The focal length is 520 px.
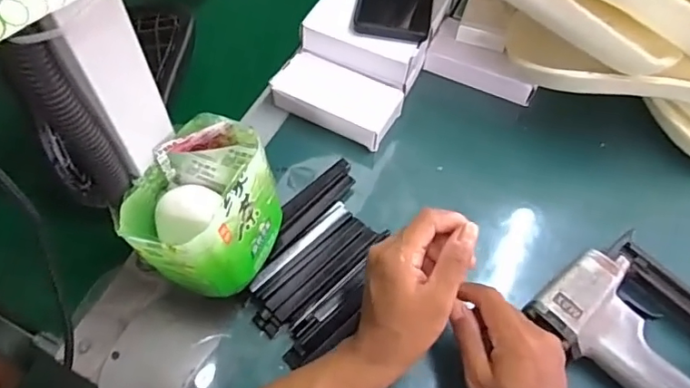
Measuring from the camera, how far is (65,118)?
0.293m

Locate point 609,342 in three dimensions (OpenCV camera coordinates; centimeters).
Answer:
(20.3, 11.4, 39.7)

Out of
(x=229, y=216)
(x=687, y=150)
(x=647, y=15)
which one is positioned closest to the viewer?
(x=229, y=216)

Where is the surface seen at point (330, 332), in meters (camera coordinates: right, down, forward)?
(-0.011, 0.112, 0.418)

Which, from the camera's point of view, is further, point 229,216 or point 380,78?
point 380,78

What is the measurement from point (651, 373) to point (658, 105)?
10.96 inches

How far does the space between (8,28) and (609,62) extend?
0.446m

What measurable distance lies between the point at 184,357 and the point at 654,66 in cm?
45.8

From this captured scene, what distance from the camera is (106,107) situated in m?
0.302

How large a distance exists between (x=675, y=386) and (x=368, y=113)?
34.4 cm

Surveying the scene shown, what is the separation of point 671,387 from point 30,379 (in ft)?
3.899

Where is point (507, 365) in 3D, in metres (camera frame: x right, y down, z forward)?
(0.109, 0.115, 0.346)

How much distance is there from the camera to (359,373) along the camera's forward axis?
0.347m

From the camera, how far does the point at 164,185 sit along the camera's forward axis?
0.384 metres

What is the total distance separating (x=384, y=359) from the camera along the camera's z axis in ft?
1.140

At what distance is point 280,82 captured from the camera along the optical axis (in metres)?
0.537

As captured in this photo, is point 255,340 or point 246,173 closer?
point 246,173

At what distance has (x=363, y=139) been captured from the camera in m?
0.519

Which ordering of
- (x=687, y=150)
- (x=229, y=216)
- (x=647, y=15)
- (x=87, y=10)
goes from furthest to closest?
(x=687, y=150) > (x=647, y=15) > (x=229, y=216) > (x=87, y=10)

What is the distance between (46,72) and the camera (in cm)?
26.8

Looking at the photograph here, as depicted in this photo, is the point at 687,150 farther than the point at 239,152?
Yes

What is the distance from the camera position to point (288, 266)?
0.449 meters

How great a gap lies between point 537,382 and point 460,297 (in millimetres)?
78
